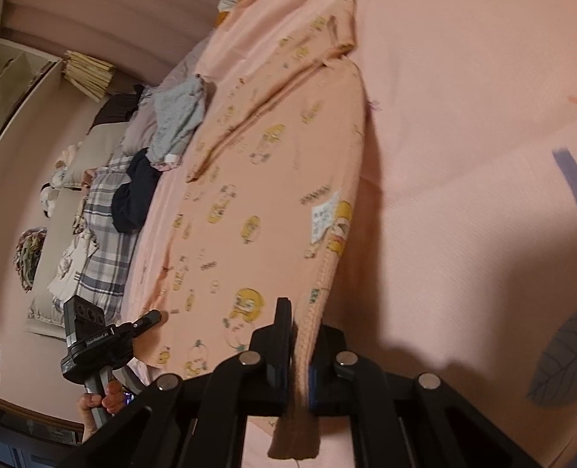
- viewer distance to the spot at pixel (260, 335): 3.8 inches
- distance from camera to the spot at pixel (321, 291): 4.1 inches
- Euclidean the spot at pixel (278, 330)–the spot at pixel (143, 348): 12.1 inches
